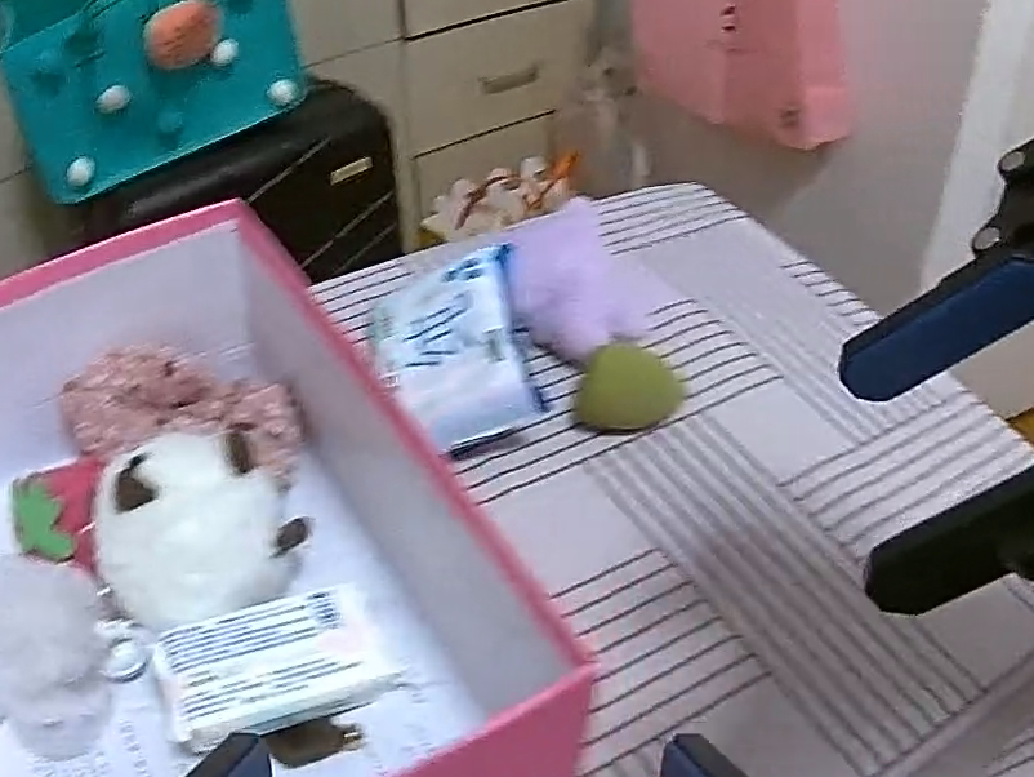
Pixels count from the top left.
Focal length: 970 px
In image terms, the vertical direction the white plush must move to reach the purple fluffy toy is up.
With the teal bag at 151,69 as reference, camera depth of the pink box at 525,753: closer.
The horizontal direction the white plush must move in the image to reach the purple fluffy toy is right.
Measured against the pink bag at 744,30, the pink box at 525,753 falls to the left in the image.
depth from camera, the teal bag at 151,69 vs the purple fluffy toy: farther
The horizontal direction the blue-white tissue pack must move in the image to reach the pink bag at 744,30 is right.
